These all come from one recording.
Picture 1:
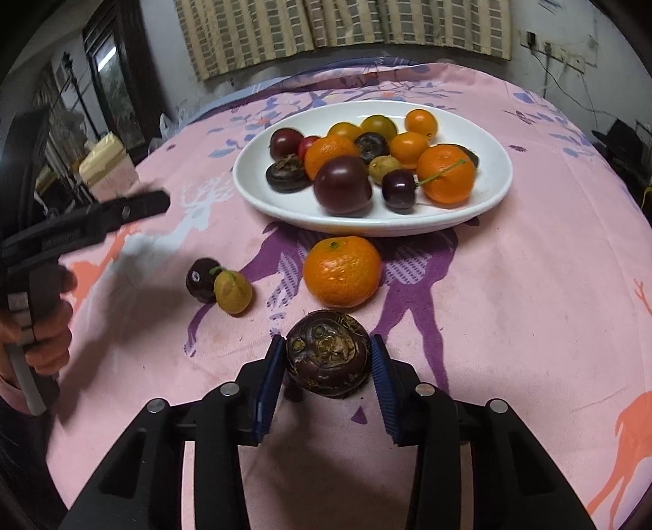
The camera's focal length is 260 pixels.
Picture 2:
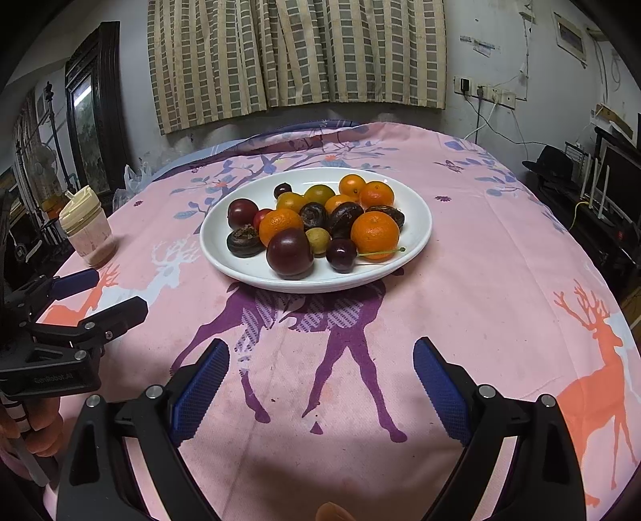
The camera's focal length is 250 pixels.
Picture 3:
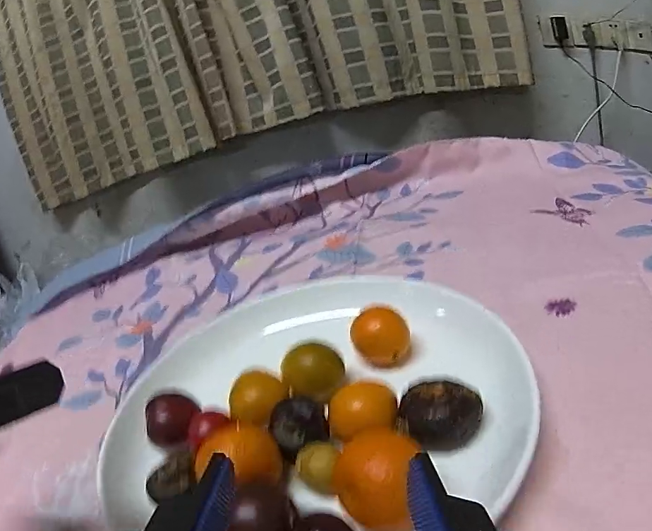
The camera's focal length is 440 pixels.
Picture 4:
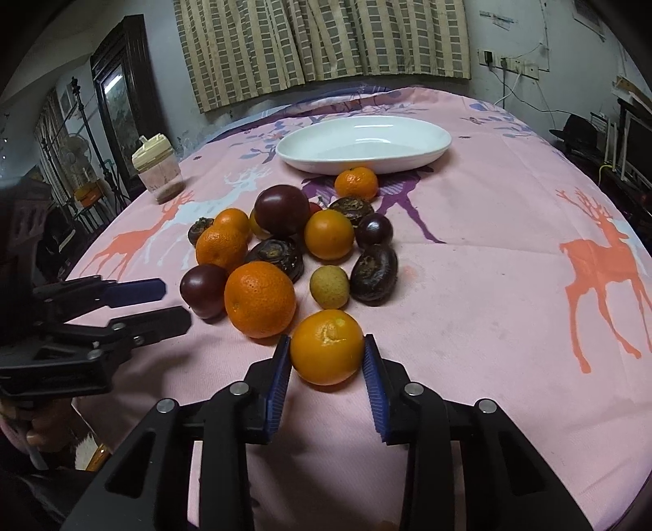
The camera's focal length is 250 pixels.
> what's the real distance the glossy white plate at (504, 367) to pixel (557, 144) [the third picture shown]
49.3 cm
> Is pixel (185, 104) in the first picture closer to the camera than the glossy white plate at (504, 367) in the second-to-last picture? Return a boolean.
false
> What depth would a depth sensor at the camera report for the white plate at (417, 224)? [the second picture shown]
25.0 cm
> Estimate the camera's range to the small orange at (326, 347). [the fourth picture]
10.3 cm
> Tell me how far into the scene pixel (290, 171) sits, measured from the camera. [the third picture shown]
58.2 cm
